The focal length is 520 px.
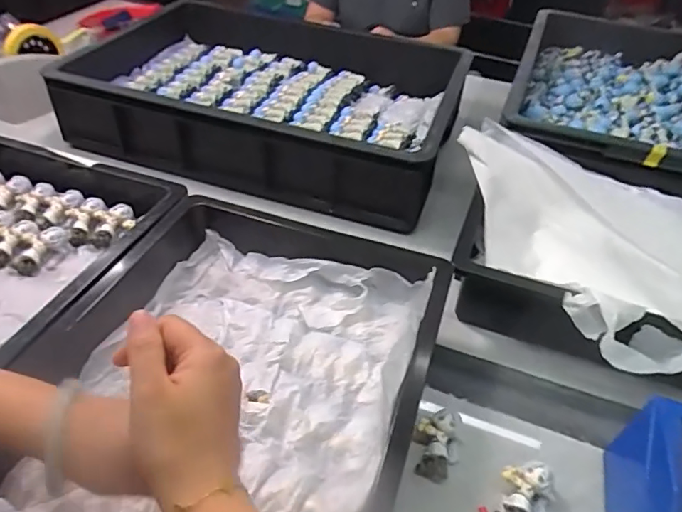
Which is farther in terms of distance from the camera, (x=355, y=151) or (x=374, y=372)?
(x=355, y=151)

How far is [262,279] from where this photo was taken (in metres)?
0.567

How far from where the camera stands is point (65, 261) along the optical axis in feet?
1.859

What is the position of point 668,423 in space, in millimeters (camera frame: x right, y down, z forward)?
(249, 127, 394)

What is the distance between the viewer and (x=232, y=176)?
751 mm

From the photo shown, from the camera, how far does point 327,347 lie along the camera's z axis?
0.513 metres

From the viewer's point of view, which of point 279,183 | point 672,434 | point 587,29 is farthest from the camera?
point 587,29

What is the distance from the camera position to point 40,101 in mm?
776

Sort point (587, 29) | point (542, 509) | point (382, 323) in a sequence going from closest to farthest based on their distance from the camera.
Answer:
1. point (542, 509)
2. point (382, 323)
3. point (587, 29)

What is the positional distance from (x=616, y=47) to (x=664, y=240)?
60.6 cm

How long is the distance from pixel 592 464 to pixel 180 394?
389mm

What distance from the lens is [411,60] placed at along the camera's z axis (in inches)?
36.15

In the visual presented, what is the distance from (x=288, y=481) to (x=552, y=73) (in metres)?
0.930

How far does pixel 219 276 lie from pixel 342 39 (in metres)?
0.553

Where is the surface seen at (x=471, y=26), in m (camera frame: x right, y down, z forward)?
(0.540, -0.953, 2.137)

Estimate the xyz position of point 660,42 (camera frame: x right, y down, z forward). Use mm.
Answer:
(637, -426, 1026)

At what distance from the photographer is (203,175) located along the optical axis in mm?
758

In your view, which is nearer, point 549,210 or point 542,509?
point 542,509

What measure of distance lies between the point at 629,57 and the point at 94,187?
1027 mm

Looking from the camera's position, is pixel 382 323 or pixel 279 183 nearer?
pixel 382 323

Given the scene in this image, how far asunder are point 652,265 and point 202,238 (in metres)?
0.540

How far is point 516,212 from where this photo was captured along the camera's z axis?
0.653 m

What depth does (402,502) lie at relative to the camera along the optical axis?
1.433ft
